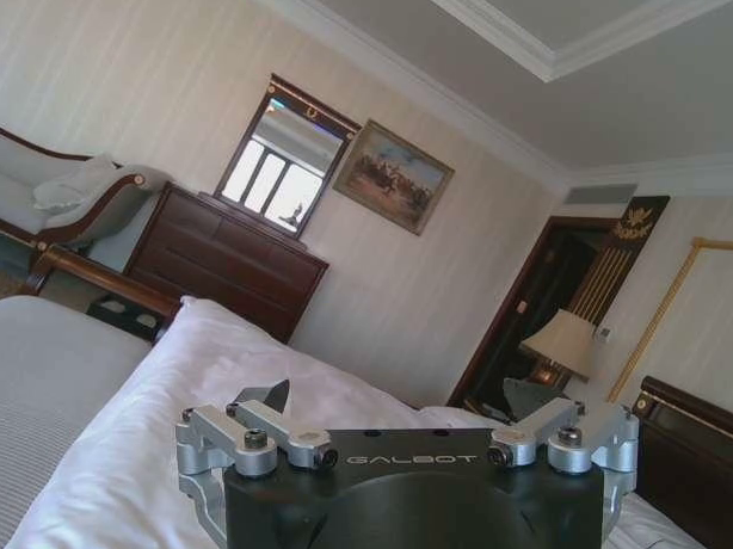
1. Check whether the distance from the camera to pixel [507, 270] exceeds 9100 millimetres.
no
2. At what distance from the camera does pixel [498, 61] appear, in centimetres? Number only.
290.4
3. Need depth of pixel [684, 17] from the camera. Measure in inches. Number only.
74.8
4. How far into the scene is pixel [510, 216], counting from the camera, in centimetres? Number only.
396.0
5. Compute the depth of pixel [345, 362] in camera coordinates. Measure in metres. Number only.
3.848
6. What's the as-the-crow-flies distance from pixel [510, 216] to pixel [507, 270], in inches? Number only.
18.0
